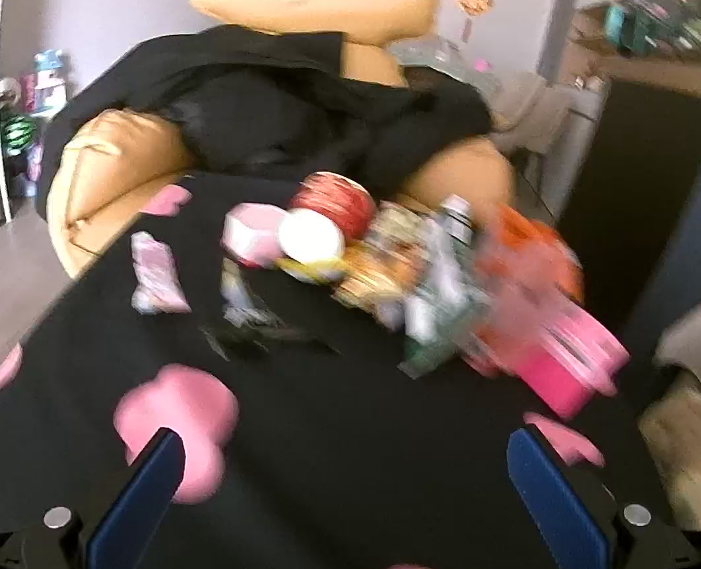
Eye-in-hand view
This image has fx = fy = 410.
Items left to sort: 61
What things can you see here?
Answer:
I can see a black cloth with pink shapes, several colorful packets and containers, a tan chair with a black garment over it, and two gripper fingers.
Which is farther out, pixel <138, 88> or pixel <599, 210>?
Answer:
pixel <599, 210>
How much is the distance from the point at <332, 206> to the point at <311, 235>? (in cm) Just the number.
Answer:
2.9
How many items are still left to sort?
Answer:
There are 61 items left to sort.
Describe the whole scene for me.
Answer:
A black covering with pink shapes fills the foreground, and a blurry cluster of red, white, pink, gold, green and orange items sits toward its far side. Behind it is a tan padded chair draped with something black, with shelves in the background. Two gripper fingers with blue inner faces show at the bottom corners.
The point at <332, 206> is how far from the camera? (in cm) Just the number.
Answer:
32.5
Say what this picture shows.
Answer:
A gripper faces a black surface with pink shapes on it, where a group of colorful packets and containers sits in front of a tan chair.
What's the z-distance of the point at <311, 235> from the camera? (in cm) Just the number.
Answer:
32.3
